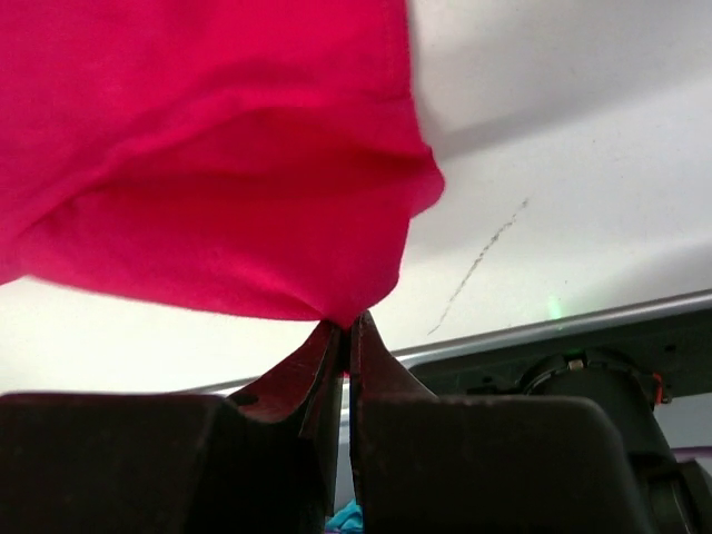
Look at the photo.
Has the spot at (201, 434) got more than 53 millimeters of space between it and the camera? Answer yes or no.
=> No
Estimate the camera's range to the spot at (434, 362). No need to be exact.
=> Somewhere near 27 centimeters.
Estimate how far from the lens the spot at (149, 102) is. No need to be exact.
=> It's about 17 centimeters away.
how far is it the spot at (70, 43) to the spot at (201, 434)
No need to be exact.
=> It's about 18 centimeters.
